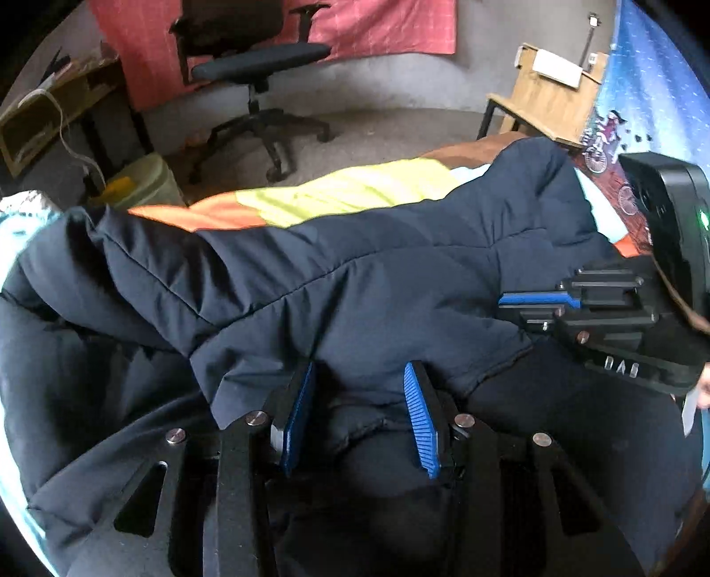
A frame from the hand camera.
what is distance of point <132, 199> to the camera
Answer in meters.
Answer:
Looks like 0.429 m.
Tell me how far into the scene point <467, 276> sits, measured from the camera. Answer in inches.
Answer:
5.6 in.
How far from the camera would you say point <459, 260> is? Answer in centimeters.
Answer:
About 14.6 cm.
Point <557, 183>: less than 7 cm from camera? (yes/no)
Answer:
No
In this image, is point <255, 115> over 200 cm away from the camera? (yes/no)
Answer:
No
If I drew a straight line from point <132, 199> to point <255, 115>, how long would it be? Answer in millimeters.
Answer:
735 mm
